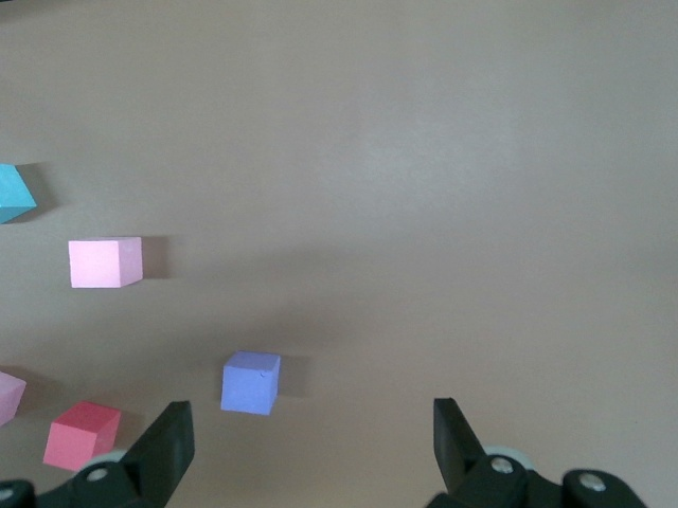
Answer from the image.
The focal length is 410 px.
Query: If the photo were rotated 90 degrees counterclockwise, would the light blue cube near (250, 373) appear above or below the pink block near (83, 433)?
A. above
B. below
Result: A.
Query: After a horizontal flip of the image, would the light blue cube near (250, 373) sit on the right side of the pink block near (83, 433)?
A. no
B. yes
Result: A.
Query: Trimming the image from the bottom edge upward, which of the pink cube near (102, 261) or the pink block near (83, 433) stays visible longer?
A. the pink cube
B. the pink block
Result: A.
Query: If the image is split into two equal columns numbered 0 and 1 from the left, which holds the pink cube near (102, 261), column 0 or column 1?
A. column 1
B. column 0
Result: B.
